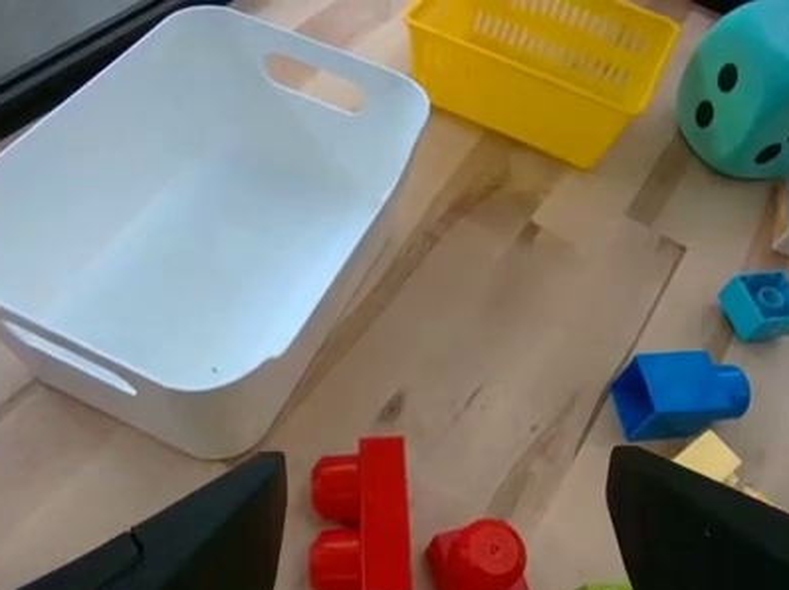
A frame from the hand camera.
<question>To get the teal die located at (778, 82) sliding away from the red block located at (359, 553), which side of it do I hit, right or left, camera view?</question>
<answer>left</answer>
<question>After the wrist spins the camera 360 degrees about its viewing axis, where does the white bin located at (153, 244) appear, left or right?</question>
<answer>left</answer>
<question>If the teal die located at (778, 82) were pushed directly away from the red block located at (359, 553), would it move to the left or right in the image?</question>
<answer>right</answer>
